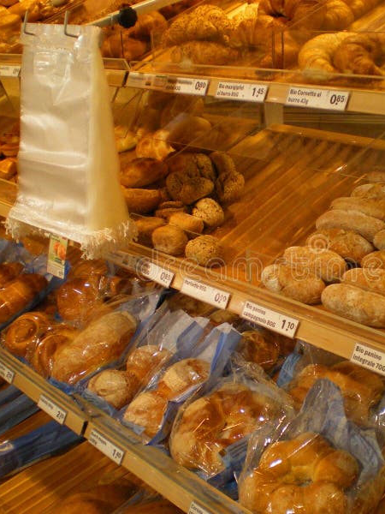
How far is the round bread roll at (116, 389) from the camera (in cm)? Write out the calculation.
Edge pixels: (93, 376), (131, 400)
Physical size ≈ 11.5 cm
Apparent size = √((131 − 93)² + (400 − 376)²) = 45 px
Focal length ≈ 540 px
Depth = focal length × physical size / apparent size = 540 × 11.5 / 45 = 138.0 cm
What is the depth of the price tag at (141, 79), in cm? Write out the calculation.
Edge pixels: (126, 78), (153, 82)
Physical size ≈ 6.9 cm
Apparent size = √((153 − 126)² + (82 − 78)²) = 27 px
Depth = focal length × physical size / apparent size = 540 × 6.9 / 27 = 138.0 cm
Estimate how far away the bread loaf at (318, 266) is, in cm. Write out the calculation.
Edge pixels: (285, 249), (342, 275)
Physical size ≈ 13.9 cm
Apparent size = √((342 − 285)² + (275 − 249)²) = 63 px
Depth = focal length × physical size / apparent size = 540 × 13.9 / 63 = 119.1 cm
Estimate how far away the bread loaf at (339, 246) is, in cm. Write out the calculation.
Edge pixels: (312, 233), (367, 254)
Physical size ≈ 13.6 cm
Apparent size = √((367 − 312)² + (254 − 233)²) = 59 px
Depth = focal length × physical size / apparent size = 540 × 13.6 / 59 = 124.5 cm
